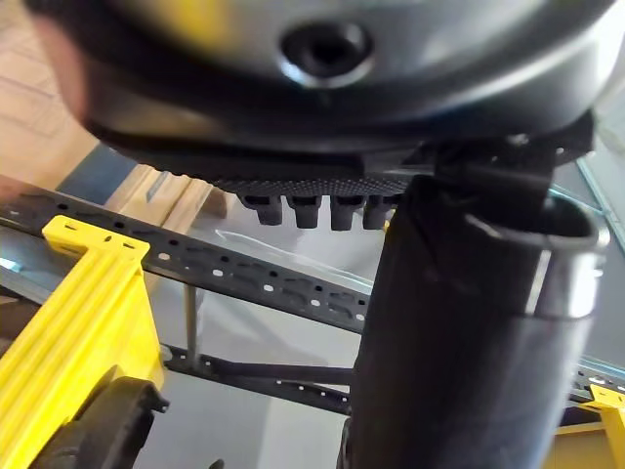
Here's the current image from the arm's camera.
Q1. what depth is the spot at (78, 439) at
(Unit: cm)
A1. 23.4 centimetres

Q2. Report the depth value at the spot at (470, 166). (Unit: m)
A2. 0.050 metres

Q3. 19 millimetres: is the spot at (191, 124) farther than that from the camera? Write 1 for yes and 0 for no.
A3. 1

